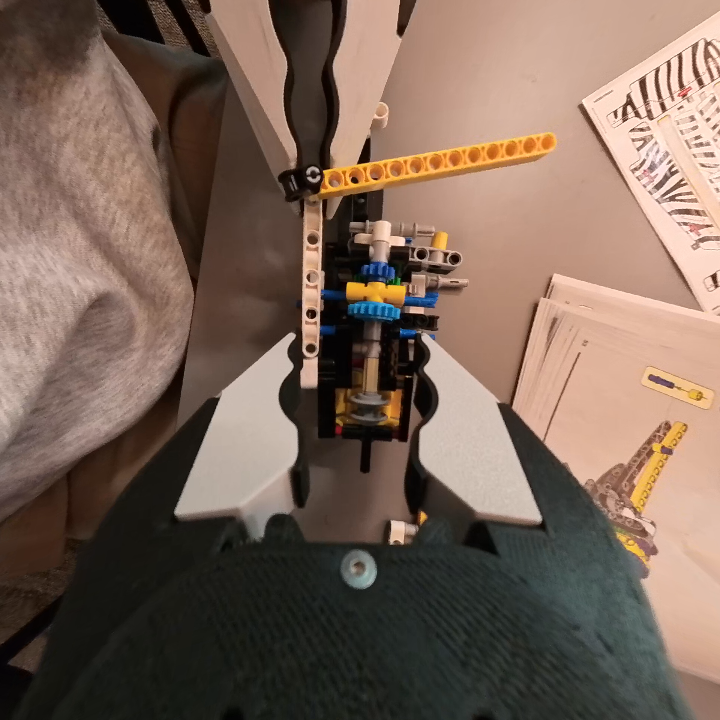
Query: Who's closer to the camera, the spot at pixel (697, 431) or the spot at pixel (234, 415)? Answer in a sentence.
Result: Of the two, the spot at pixel (697, 431) and the spot at pixel (234, 415), the one nearest the camera is the spot at pixel (234, 415).
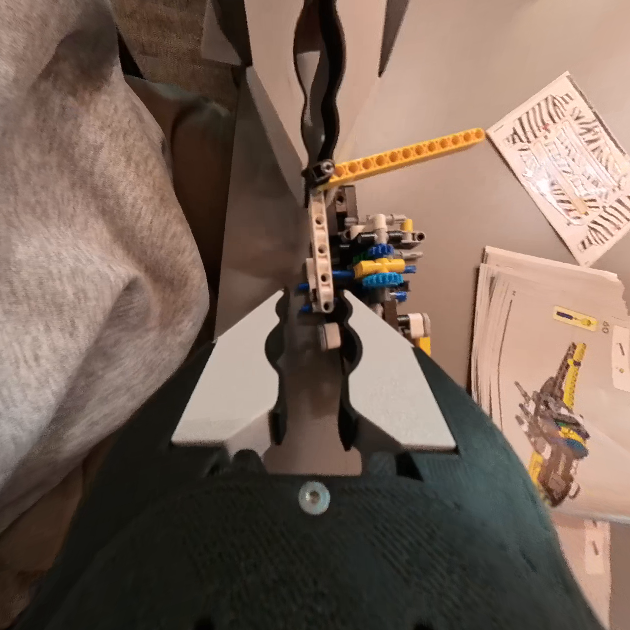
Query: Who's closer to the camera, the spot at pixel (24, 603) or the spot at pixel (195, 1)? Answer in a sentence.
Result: Of the two, the spot at pixel (24, 603) and the spot at pixel (195, 1), the one nearest the camera is the spot at pixel (24, 603).
